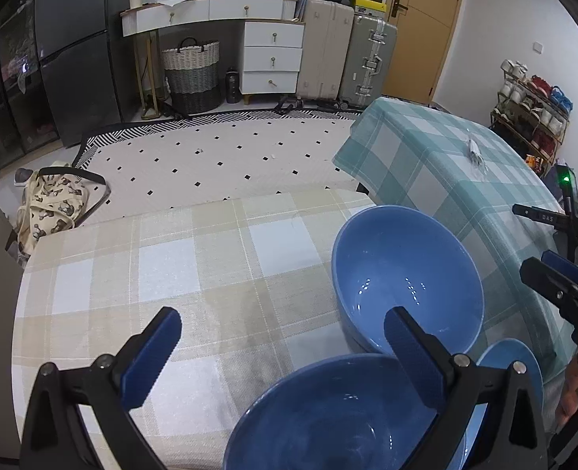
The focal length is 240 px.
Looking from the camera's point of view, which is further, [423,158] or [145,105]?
[145,105]

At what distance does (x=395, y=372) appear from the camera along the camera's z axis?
0.460 feet

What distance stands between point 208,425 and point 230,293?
0.145m

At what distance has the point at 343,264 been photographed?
21.5cm

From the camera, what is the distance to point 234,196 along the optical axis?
848 mm

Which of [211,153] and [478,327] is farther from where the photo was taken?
[211,153]

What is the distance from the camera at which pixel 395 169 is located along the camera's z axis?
1.500 feet

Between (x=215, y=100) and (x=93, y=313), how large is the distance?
1.438 meters

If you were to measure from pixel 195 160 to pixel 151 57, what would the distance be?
82.4 cm

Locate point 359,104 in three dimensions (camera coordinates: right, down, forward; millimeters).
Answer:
(507, -925, 1497)

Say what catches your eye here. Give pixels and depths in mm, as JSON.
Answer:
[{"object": "beige table", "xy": [166, 260], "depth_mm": 267}]

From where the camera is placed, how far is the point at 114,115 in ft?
3.355

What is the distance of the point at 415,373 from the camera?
0.243ft

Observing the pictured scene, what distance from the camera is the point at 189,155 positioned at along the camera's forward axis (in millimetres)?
982

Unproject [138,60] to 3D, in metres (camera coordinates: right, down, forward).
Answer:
(-0.956, -1.127, 1.027)

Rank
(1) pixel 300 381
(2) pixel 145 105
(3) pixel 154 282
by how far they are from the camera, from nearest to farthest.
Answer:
(1) pixel 300 381
(3) pixel 154 282
(2) pixel 145 105

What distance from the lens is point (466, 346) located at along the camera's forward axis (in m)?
0.152

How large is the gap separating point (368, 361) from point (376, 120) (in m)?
0.497
